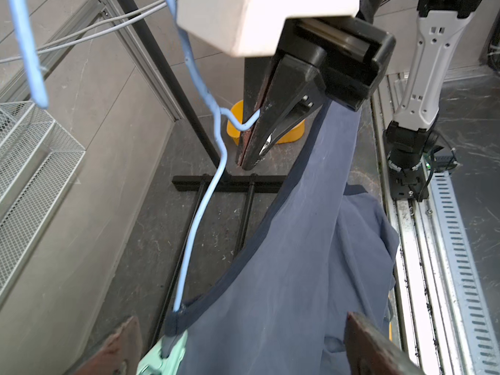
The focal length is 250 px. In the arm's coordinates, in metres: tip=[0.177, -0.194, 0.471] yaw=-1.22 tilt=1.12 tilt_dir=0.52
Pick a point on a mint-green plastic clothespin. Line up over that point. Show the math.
Mint-green plastic clothespin: at (156, 365)
Where the gripper would land: (317, 364)
Gap right in the image ≈ -0.075 m
Gap up in the image ≈ -0.008 m
Image right, in the arm's axes = (cos(yaw), sin(yaw)) = (cos(-1.22), sin(-1.22)) = (0.344, -0.939)
Image up, in the arm's axes = (-sin(yaw), cos(yaw)) = (0.939, 0.344)
Move = gap right × image right + gap up × image up = -0.075 × (0.344, -0.939) + (-0.008) × (0.939, 0.344) = (-0.033, 0.068) m
New position = tip + move = (0.177, -0.194) + (-0.033, 0.068) = (0.144, -0.126) m
Length of the move = √((-0.033)² + 0.068²) = 0.076 m
Lined up to begin with (within 0.02 m)? 0.076 ≥ 0.02, so no
